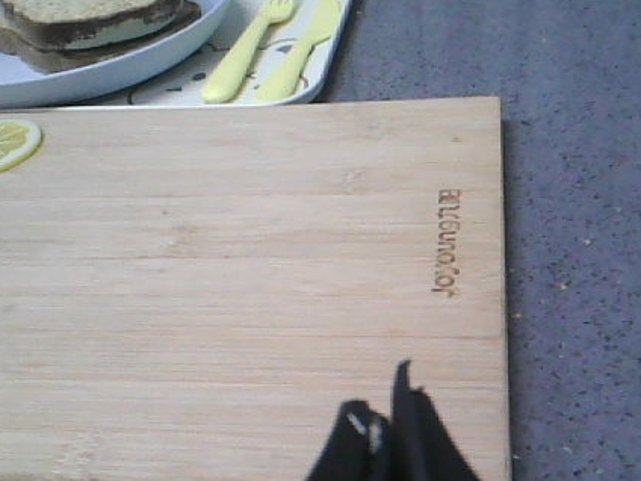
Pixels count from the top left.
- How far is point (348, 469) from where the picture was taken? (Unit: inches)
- 3.5 in
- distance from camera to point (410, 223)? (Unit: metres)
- 0.325 m
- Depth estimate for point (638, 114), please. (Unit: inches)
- 15.5 in
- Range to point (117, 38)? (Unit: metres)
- 0.470 m
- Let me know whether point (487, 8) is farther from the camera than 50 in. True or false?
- false
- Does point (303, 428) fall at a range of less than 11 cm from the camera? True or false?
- false
